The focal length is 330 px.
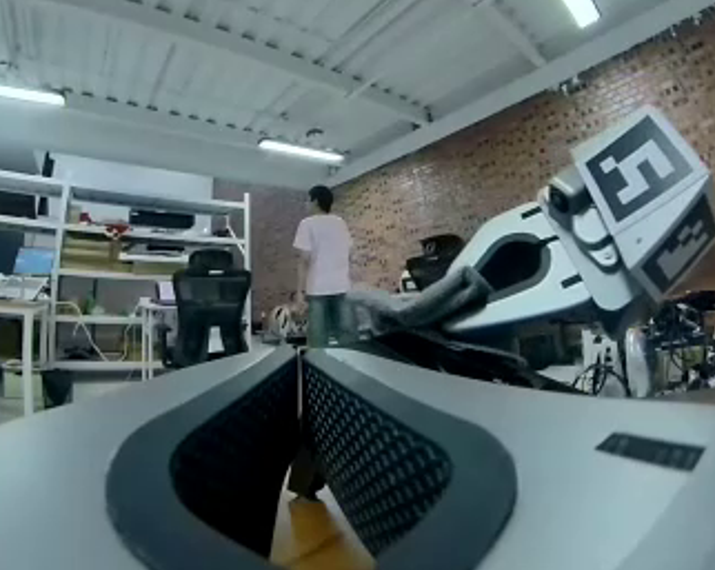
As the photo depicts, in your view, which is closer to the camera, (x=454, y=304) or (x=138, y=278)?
(x=454, y=304)

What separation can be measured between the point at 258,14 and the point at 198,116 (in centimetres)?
189.2

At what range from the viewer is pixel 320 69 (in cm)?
278.8

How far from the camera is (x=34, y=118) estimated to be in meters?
2.37

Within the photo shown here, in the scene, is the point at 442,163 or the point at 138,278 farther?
the point at 442,163

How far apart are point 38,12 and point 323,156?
3553 millimetres

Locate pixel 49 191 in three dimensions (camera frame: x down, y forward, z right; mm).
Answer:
(-731, 2449, -3076)

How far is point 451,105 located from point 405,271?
7.374 feet

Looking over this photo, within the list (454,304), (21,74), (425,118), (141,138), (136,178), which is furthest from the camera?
(136,178)

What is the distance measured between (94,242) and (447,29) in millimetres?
3914

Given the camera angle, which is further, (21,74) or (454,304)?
(21,74)

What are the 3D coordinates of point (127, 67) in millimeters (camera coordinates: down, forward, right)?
(-1971, 2254, -2200)

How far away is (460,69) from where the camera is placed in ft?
10.23

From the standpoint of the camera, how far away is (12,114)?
217.8cm

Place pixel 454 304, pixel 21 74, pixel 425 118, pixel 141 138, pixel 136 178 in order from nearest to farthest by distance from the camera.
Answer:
pixel 454 304
pixel 21 74
pixel 141 138
pixel 425 118
pixel 136 178

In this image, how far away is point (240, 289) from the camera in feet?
7.42

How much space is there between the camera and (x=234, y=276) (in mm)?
2172

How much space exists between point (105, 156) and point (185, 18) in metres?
2.23

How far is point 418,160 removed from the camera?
4.15 metres

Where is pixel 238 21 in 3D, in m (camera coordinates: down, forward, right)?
(-2.078, 1.993, -0.923)

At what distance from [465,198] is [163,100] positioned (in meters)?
3.69

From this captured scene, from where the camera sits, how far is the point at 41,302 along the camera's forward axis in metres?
2.11

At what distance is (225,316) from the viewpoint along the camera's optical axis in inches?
89.85
